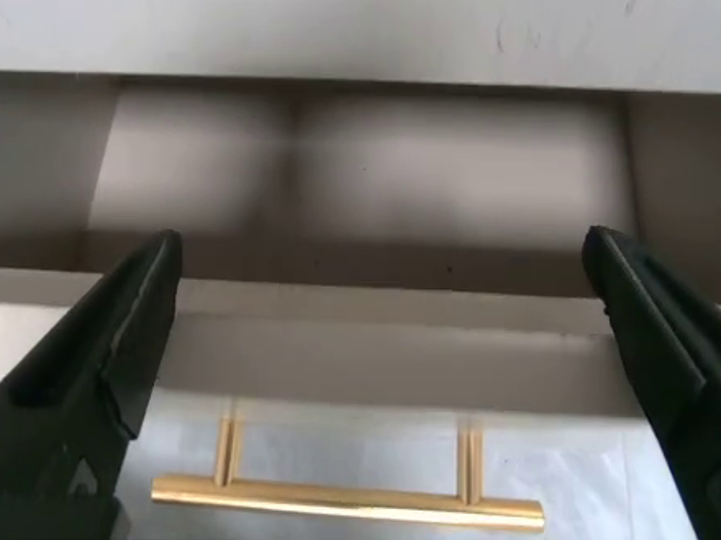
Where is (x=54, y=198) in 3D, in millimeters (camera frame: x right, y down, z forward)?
(-166, -39, 283)

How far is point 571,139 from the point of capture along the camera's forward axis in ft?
1.104

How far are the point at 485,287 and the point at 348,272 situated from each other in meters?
0.081

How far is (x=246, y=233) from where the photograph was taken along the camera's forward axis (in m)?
0.323

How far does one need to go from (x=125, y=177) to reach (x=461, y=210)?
0.683 feet

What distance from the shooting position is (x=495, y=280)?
313mm

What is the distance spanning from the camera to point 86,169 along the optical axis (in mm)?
309

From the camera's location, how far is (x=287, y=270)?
0.317 meters

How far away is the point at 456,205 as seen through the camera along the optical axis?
1.072ft

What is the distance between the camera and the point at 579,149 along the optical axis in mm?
334

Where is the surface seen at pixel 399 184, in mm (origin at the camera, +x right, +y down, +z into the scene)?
(24, -53, 330)

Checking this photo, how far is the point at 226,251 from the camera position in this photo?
320mm

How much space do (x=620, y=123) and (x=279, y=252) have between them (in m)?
0.229

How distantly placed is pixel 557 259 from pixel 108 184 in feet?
0.904

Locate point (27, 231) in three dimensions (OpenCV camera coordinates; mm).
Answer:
(-170, -20, 265)

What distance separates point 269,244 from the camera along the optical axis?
0.322 m
